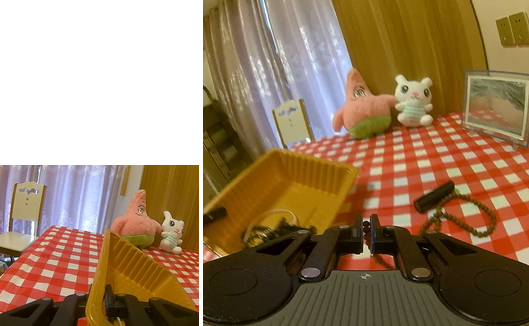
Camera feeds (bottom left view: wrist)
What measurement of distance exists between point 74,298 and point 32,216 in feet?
4.963

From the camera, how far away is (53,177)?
1404 mm

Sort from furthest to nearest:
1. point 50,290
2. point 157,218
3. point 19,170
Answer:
point 19,170
point 157,218
point 50,290

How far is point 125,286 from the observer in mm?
297

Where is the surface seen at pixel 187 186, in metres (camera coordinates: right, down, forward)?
(0.435, -0.297, 0.647)

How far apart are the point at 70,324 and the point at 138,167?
2.717 feet

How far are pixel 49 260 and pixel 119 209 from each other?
36.56 inches

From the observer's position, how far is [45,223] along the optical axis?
5.049ft

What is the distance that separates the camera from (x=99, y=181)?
1.432 metres

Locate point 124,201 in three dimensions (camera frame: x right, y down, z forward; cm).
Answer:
(16.4, -29.0, 99.0)

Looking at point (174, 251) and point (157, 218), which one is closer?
point (174, 251)

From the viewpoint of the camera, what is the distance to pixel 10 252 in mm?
1137

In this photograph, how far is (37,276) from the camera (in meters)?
0.321

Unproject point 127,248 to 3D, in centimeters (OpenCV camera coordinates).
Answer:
(5.9, 0.7, 32.8)

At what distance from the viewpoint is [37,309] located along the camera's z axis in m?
0.074

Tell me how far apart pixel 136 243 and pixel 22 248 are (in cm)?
93.1

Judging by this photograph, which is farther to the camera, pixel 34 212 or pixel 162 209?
pixel 34 212

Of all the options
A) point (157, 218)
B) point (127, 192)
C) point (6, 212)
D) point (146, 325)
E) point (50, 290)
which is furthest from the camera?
point (6, 212)

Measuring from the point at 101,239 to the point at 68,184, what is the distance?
1.022m

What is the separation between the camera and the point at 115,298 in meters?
0.104

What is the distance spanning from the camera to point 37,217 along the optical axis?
142.4cm

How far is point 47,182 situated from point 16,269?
52.55 inches

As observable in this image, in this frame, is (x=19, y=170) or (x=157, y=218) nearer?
(x=157, y=218)
